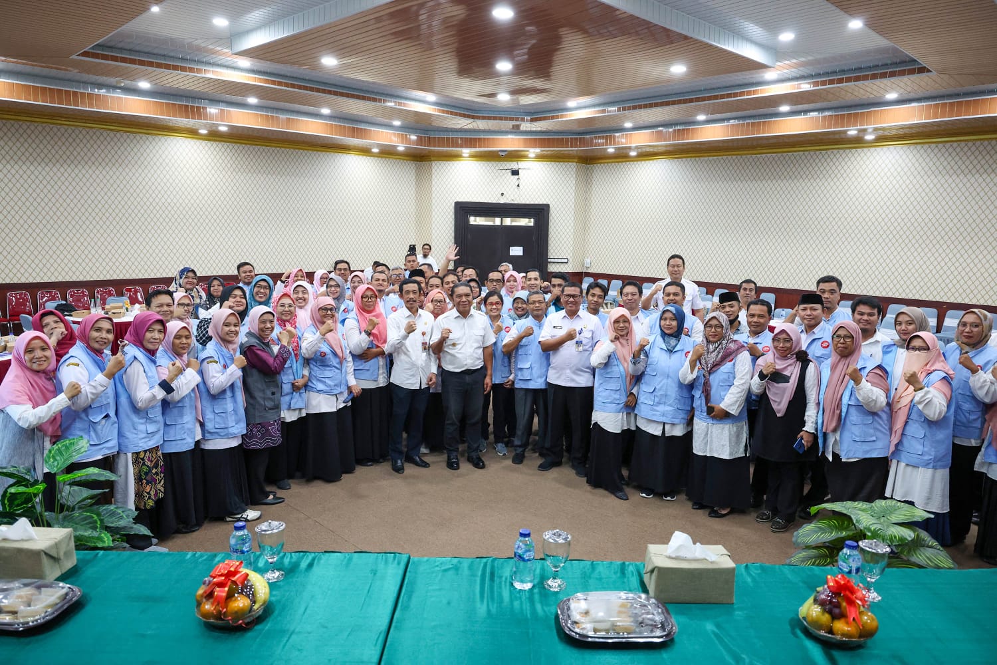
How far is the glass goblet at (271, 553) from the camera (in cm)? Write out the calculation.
Opposite edges: (268, 520), (279, 580)
True size ≈ 23.9 cm
Apparent size = √((279 − 268)² + (580 − 520)²) = 61 px
Focal length ≈ 620 px
Depth = focal length × true size ÷ apparent size = 620 × 23.9 ÷ 61 = 242.9 cm
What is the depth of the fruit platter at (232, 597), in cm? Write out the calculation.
Opposite edges: (195, 593), (269, 593)
True size ≈ 25.0 cm
Apparent size = 269 − 195 = 74 px
Depth = focal length × true size ÷ apparent size = 620 × 25.0 ÷ 74 = 209.5 cm
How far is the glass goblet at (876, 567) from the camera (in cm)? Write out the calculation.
Opposite edges: (872, 539), (878, 602)
True size ≈ 23.6 cm
Apparent size = √((878 − 872)² + (602 − 539)²) = 63 px
Depth = focal length × true size ÷ apparent size = 620 × 23.6 ÷ 63 = 232.3 cm
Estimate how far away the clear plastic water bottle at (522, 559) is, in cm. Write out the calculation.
Opposite edges: (523, 528), (523, 590)
True size ≈ 23.5 cm
Apparent size = 590 − 528 = 62 px
Depth = focal length × true size ÷ apparent size = 620 × 23.5 ÷ 62 = 235.0 cm
